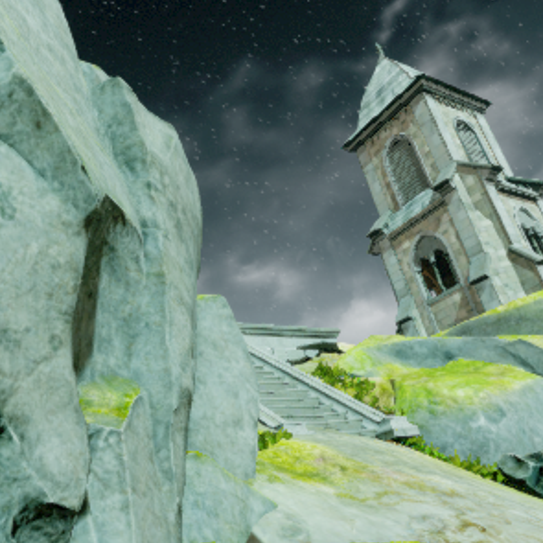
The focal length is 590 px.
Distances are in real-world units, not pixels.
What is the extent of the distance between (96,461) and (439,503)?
463 centimetres

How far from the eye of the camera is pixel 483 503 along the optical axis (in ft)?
23.9

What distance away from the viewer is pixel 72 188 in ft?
13.1

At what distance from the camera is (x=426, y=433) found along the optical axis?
13489mm

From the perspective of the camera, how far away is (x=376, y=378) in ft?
52.1

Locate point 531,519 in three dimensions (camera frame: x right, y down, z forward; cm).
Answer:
(289, 282, 702)

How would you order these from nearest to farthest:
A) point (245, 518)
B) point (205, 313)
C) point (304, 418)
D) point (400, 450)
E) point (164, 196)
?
point (245, 518)
point (164, 196)
point (205, 313)
point (400, 450)
point (304, 418)

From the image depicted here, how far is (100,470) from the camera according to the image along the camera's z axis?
3.86m

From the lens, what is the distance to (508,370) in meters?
15.3

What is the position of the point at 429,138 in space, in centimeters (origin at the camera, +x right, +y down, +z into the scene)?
(754, -646, 2996)

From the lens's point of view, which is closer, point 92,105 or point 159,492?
point 159,492

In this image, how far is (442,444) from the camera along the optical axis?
13.2m

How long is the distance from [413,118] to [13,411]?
3010 cm

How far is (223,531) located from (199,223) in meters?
3.56

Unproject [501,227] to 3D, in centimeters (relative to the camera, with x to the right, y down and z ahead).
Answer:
(969, -187, 2661)

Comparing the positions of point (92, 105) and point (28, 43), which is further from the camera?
point (92, 105)

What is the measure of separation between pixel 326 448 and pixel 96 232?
5.17m

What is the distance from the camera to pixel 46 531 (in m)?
3.41

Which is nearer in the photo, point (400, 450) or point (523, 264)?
point (400, 450)

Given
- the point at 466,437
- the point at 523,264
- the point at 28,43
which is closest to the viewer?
the point at 28,43

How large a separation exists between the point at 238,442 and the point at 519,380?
9.83m

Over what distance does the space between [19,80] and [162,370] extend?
2.55m

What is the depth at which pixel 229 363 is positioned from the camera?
7.02 m
